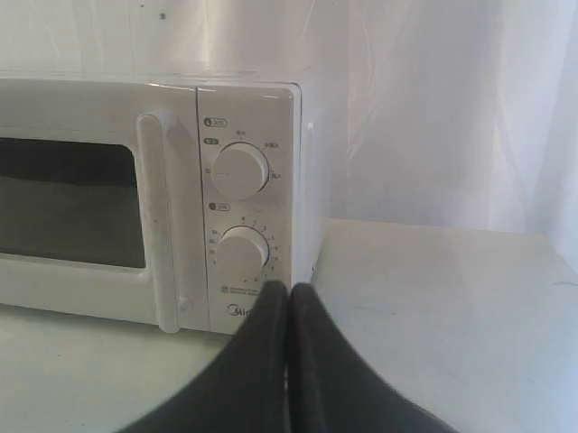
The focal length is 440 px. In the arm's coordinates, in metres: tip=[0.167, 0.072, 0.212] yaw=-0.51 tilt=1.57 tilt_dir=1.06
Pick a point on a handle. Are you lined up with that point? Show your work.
Handle: pixel (163, 226)
Where the gripper would land, going straight down: below the picture
Offset right in the picture ≈ -0.107 m
Offset up in the picture ≈ 0.248 m
Picture right, in the arm's axes = (cos(yaw), sin(yaw)) = (cos(-0.51), sin(-0.51)) = (0.873, -0.488)
Picture up, in the arm's axes = (-sin(yaw), cos(yaw)) = (0.488, 0.873)
Move = offset right · picture right + offset up · picture up = -0.107 · (0.873, -0.488) + 0.248 · (0.488, 0.873) = (0.028, 0.269) m
New position = tip + move = (0.167, 0.072) + (0.028, 0.269) = (0.195, 0.341) m
Length of the move = √(0.028² + 0.269²) = 0.270 m
Lined up (within 0.02 m)? 0.270 ≥ 0.02, so no
